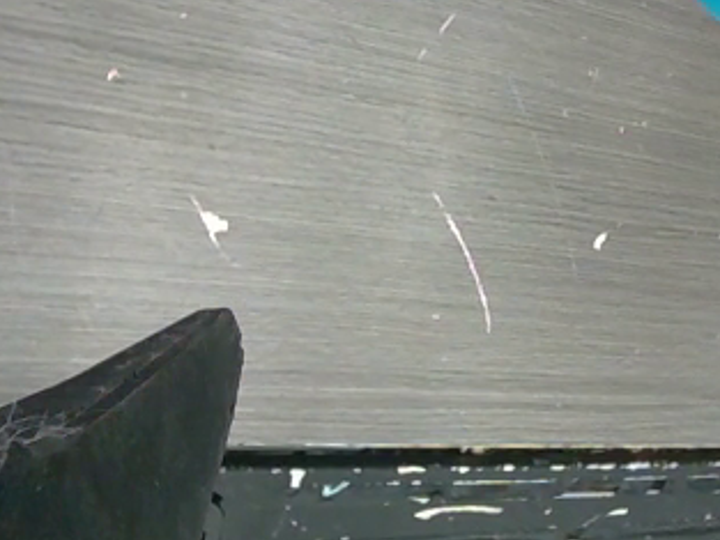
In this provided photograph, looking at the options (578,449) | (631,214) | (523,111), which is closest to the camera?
(523,111)

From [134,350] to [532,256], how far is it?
32.5 cm

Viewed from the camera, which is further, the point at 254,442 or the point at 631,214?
the point at 631,214

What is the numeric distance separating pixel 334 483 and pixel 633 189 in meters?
0.205

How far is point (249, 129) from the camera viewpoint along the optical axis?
1.215ft

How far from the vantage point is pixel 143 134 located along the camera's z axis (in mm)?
358

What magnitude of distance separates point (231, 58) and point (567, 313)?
0.682 feet

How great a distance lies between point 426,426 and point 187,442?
0.322 metres

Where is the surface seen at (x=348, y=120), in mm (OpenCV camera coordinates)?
(-4, -63, 381)

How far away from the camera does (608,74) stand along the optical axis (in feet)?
1.353

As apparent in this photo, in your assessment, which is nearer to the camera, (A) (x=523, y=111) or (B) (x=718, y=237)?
(A) (x=523, y=111)

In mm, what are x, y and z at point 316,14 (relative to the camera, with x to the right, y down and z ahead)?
(-17, -102, 362)

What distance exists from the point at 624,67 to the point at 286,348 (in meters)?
0.204

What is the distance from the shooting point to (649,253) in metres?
0.455

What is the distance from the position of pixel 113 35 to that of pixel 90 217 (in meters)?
0.069

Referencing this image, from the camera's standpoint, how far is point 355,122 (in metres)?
0.383

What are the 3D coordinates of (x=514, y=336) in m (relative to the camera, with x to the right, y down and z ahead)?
(0.077, 0.033, 0.444)

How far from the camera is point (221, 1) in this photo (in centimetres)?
35.0

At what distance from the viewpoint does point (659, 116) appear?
42.9 centimetres

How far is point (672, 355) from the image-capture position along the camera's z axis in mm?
483

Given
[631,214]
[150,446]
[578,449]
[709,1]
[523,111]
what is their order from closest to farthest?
[150,446] → [709,1] → [523,111] → [631,214] → [578,449]

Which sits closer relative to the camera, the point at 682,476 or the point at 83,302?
the point at 83,302

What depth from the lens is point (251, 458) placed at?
0.420 m
